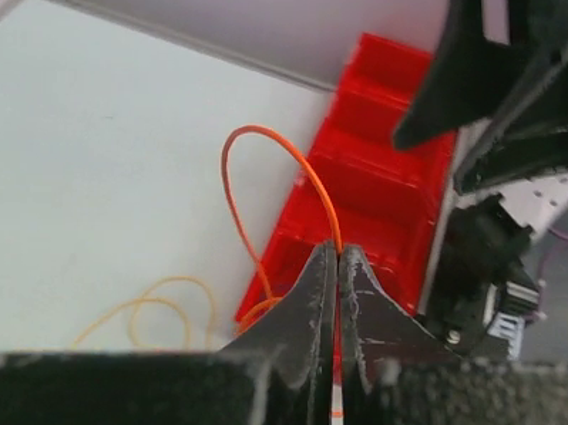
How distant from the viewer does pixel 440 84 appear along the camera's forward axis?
0.336 meters

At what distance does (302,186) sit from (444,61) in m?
0.349

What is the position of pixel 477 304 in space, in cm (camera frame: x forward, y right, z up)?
(65.6, 23.4, -11.2)

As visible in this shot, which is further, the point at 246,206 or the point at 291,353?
the point at 246,206

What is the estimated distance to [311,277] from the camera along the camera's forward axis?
0.383 feet

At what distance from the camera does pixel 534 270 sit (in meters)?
0.707

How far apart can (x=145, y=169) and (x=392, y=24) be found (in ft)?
1.328

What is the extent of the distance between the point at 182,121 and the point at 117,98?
0.098 metres

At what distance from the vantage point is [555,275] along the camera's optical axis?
2.321 feet

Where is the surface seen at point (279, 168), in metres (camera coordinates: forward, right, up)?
(0.763, -0.005, 0.060)

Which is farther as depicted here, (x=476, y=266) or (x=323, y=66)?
(x=323, y=66)

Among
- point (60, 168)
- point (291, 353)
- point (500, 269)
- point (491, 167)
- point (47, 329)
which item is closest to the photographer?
point (291, 353)

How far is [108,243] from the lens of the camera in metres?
0.677

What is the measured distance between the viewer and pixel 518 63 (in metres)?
0.321

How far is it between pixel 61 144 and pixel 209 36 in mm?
322

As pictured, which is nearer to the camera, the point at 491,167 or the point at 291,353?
the point at 291,353

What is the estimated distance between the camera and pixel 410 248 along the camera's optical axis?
2.203 feet

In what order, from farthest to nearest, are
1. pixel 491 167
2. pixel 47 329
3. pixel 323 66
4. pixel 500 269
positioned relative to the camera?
pixel 323 66
pixel 47 329
pixel 500 269
pixel 491 167

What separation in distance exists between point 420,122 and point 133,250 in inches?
17.13

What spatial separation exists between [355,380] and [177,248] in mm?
656

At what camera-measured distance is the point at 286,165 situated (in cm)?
76.7

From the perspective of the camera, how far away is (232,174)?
751mm

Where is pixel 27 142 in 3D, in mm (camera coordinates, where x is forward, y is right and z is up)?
(746, -327, 90)
